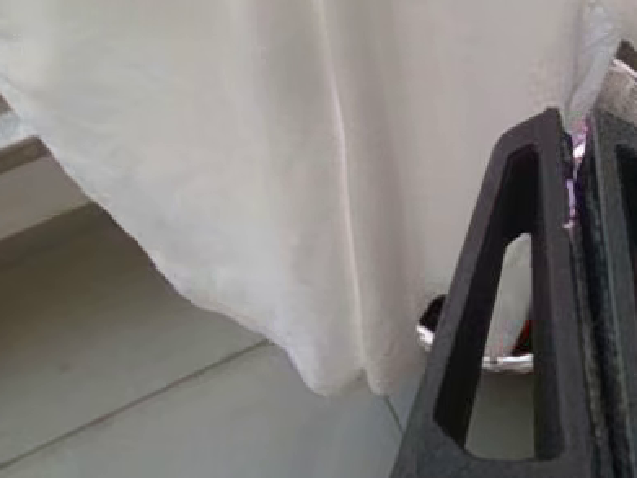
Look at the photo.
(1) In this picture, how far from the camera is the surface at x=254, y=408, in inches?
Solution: 56.0
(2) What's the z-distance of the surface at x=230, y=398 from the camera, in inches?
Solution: 56.3
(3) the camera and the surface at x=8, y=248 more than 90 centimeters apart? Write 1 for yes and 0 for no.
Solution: 1
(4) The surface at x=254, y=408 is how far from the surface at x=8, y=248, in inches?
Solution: 15.6
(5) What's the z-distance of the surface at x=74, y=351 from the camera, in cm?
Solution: 146.4
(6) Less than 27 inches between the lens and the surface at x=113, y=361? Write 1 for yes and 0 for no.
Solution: 0
